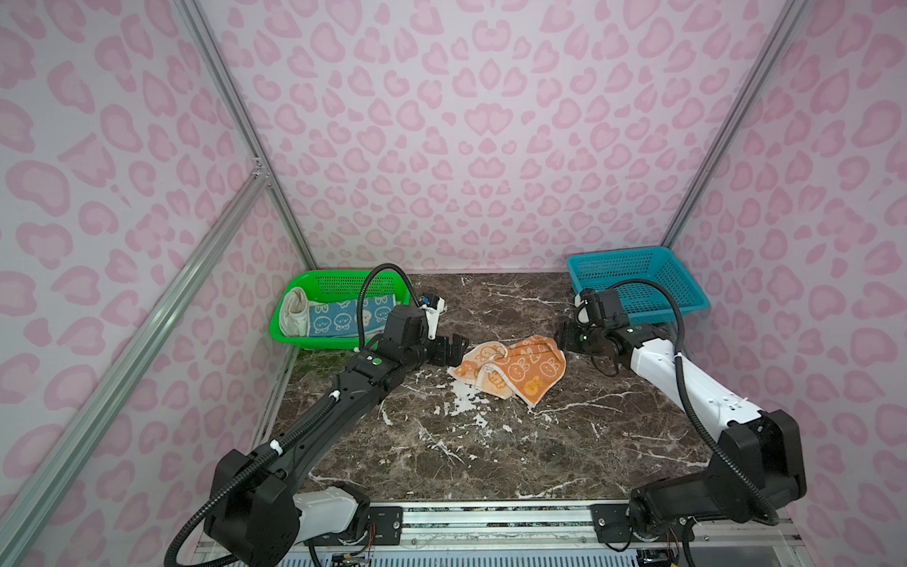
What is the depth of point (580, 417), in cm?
90.4
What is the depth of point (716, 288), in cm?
97.7
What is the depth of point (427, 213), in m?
1.089
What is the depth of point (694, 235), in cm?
106.8
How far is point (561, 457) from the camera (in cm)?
84.1
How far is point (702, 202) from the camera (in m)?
1.018
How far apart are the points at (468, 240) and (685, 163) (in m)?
0.651
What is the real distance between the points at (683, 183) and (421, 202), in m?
0.766
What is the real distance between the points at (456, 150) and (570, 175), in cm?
32.9
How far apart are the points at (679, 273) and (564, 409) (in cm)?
58.0
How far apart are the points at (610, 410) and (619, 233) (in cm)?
57.1
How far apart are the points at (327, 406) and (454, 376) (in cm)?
49.2
